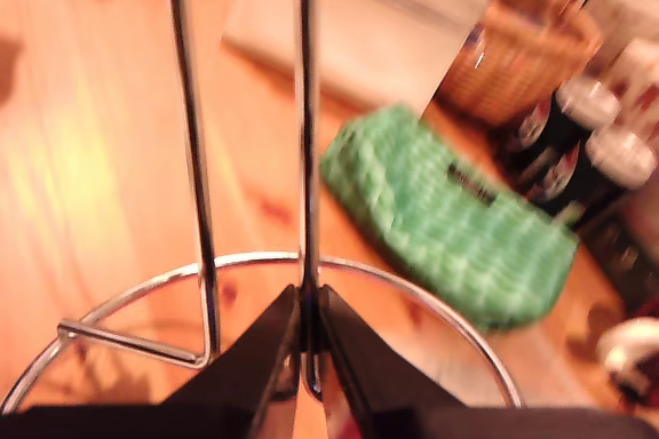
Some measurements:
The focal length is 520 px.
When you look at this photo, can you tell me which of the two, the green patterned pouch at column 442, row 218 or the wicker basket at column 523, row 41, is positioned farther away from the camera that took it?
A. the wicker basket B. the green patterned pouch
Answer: A
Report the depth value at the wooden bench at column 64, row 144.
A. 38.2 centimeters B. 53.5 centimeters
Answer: A
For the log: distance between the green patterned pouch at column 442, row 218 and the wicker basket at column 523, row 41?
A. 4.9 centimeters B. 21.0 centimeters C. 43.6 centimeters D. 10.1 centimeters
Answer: B
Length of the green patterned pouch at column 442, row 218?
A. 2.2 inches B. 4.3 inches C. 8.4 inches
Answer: C
